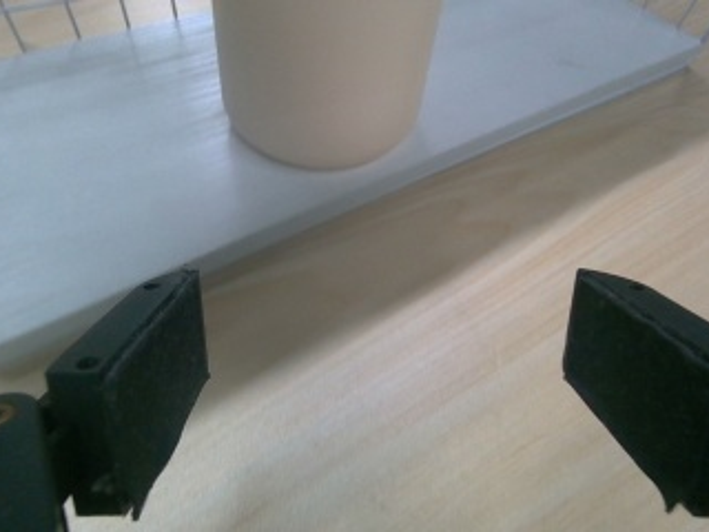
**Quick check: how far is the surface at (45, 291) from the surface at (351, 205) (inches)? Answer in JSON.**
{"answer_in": 4.6}

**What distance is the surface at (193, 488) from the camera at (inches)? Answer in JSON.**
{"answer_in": 5.5}

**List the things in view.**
beige cup-like container, pale grey board, wooden surface, metal wires, black gripper fingers

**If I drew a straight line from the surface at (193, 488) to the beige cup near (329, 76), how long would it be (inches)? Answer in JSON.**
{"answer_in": 5.5}

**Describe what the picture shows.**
A smooth beige cup-like container stands on a pale grey board above a light wooden surface, with two black gripper fingers in the foreground and thin metal wires behind.

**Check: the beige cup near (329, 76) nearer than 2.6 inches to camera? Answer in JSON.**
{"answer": false}

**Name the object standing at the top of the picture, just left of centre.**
a beige cup-like container

